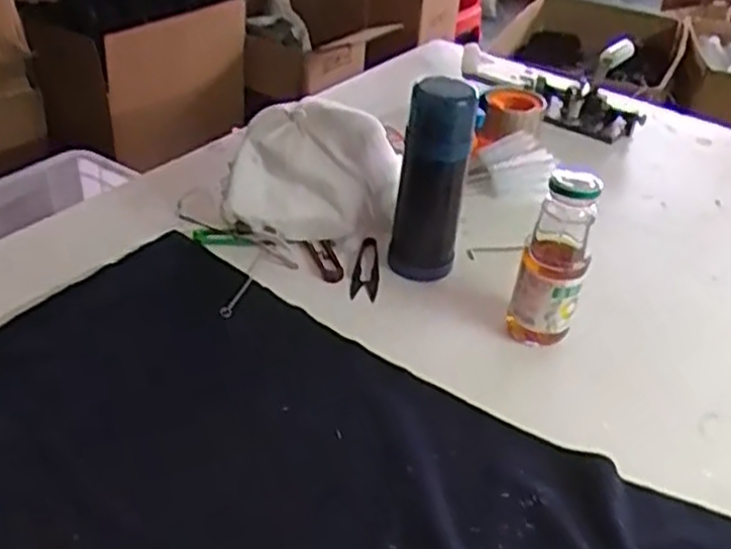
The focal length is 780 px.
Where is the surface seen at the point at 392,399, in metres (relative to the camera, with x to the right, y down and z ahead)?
(0.023, 0.105, 0.658)

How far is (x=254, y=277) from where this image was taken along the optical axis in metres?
0.772

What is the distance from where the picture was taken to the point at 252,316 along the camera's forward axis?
2.398 ft

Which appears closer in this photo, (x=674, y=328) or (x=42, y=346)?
(x=42, y=346)

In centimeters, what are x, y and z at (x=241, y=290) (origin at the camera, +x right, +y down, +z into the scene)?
(-11.9, 1.5, 74.7)

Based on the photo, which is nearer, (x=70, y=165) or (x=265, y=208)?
(x=265, y=208)

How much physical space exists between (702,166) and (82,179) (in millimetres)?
941

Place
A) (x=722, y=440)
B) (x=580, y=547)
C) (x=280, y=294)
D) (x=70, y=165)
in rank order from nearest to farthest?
(x=580, y=547), (x=722, y=440), (x=280, y=294), (x=70, y=165)

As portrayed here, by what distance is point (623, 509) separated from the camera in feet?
1.904

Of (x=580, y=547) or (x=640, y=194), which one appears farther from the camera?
(x=640, y=194)

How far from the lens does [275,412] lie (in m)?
0.623

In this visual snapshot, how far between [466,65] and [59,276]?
71.3 centimetres

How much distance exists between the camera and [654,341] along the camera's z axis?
73.9cm

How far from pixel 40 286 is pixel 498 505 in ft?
1.512

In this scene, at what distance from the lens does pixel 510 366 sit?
709 millimetres

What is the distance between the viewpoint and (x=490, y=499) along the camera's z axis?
0.583 m

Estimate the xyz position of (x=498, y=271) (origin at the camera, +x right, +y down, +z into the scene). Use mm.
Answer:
(137, -3, 804)

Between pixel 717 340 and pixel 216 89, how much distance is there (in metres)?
1.708

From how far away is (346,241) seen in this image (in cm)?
81.8

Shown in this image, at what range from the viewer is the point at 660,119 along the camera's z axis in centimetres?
110.7

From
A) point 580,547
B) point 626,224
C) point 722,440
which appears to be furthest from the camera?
point 626,224

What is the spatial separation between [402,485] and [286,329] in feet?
0.662

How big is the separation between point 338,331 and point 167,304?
0.164 meters
